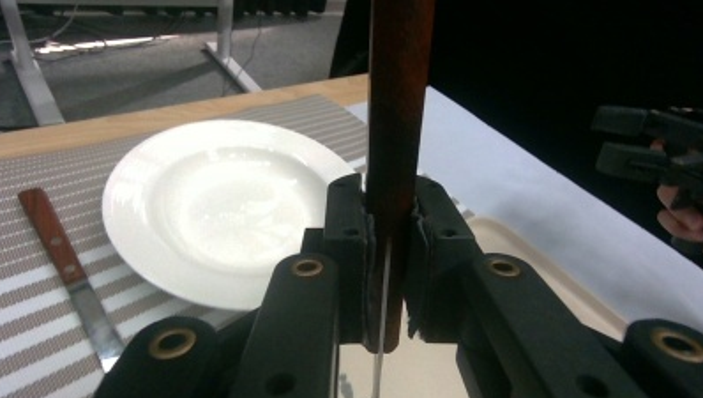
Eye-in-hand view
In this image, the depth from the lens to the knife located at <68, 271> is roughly 0.257 metres.
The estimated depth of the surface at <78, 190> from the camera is 0.314 metres.
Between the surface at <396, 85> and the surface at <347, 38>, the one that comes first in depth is the surface at <396, 85>.
